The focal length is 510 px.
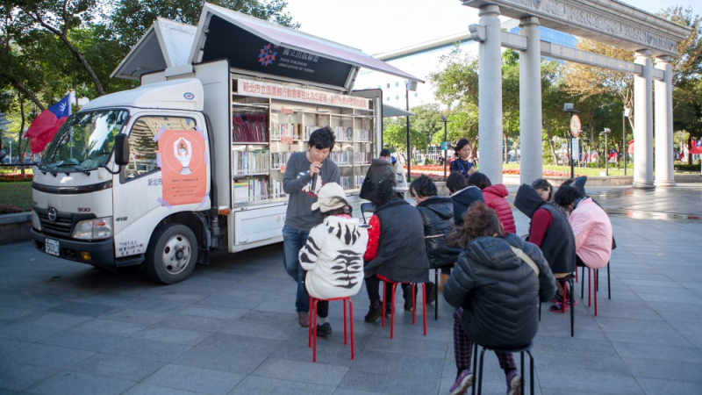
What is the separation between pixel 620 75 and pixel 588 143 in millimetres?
21917

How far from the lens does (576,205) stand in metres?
5.65

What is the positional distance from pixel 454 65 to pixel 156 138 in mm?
26327

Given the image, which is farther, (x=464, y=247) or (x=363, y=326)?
(x=363, y=326)

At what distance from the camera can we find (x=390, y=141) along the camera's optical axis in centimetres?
5631

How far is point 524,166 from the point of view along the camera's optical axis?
15125mm

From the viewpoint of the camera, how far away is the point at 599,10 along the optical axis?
17.9 metres

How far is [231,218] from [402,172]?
16.5 feet

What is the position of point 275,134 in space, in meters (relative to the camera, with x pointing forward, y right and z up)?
(8.34, -1.25, 1.03)

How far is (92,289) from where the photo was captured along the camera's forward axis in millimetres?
6402

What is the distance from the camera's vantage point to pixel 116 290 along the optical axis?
6.38 meters

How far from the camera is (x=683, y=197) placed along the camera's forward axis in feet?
64.5

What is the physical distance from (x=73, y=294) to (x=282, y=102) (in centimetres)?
428

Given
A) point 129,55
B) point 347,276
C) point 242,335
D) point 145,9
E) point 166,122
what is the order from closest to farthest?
point 347,276
point 242,335
point 166,122
point 129,55
point 145,9

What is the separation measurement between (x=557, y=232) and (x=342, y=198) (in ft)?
6.94

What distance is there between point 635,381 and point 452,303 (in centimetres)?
170

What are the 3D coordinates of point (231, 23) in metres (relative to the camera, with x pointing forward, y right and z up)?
(7.21, -1.70, 2.48)

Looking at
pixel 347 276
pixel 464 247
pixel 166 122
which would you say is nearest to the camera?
pixel 464 247

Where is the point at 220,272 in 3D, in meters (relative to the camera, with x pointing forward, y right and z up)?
(7.39, -1.90, -1.09)

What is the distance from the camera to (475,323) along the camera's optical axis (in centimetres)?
311

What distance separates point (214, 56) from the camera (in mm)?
7574

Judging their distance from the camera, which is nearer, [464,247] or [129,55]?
[464,247]

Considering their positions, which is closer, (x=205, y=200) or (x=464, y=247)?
(x=464, y=247)
